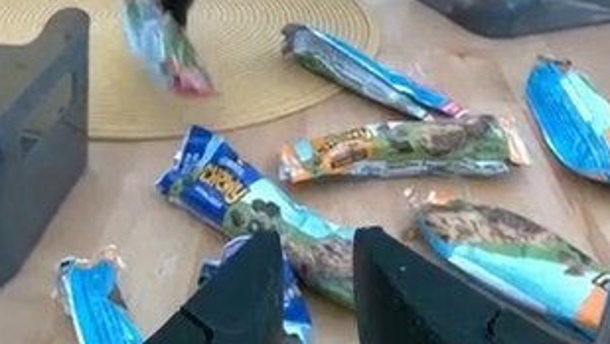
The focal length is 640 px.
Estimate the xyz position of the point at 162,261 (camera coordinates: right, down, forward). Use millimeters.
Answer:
(-64, 40, 284)

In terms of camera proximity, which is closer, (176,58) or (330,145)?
(330,145)

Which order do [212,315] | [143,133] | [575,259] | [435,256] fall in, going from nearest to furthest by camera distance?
[212,315] → [575,259] → [435,256] → [143,133]

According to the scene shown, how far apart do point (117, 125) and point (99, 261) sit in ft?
0.49

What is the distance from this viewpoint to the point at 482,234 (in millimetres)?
294

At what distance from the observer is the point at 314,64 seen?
43.7 centimetres

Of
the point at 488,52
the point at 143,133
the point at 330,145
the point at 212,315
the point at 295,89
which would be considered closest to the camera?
the point at 212,315

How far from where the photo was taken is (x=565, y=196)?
0.35 meters

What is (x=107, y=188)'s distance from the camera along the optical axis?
1.063ft

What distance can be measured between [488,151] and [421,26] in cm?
21.2

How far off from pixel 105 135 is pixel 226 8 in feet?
0.68

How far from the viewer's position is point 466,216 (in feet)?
0.99

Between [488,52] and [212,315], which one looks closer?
[212,315]

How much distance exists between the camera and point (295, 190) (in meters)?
0.33

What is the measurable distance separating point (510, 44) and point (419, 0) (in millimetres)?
101

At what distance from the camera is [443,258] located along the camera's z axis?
0.30 m

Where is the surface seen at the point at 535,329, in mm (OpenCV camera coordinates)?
(25, 17, 73)

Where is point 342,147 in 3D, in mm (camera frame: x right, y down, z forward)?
(19, -13, 336)

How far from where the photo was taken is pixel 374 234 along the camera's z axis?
0.342ft

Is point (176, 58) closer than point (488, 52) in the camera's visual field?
Yes

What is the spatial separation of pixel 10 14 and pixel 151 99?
0.602 ft

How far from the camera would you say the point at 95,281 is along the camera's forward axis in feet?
0.76

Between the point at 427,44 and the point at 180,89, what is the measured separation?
205 mm
